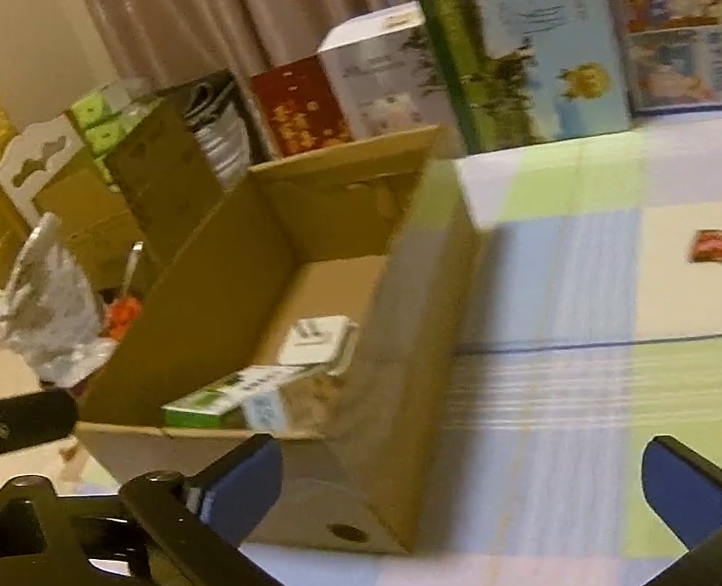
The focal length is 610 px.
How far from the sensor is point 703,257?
449 mm

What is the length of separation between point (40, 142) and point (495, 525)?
5.314 feet

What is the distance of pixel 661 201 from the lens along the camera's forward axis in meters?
0.527

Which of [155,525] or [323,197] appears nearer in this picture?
[155,525]

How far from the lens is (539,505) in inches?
13.89

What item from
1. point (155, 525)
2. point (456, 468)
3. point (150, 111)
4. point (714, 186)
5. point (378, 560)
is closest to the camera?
point (155, 525)

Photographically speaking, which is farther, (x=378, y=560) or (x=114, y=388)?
(x=114, y=388)

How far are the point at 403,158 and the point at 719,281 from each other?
298 millimetres

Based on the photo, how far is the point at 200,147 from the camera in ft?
5.330

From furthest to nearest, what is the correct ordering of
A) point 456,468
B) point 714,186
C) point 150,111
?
point 150,111, point 714,186, point 456,468

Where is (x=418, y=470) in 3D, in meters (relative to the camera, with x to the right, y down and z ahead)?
(0.036, 0.117, 0.390)

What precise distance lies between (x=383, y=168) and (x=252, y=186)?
143 millimetres

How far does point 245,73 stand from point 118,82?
16.01 inches

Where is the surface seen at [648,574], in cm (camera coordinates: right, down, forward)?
(15.4, 15.9, 28.5)

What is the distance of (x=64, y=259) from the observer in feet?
4.081

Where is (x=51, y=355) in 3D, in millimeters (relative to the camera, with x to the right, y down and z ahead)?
(-682, 131, 1206)

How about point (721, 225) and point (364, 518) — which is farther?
point (721, 225)

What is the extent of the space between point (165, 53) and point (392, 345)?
74.00 inches

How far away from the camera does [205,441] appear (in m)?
0.325

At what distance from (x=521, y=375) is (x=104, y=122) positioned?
4.673 ft

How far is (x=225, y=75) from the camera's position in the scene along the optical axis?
1724 millimetres

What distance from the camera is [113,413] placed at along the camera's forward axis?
422 mm

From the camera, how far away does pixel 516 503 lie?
1.185ft
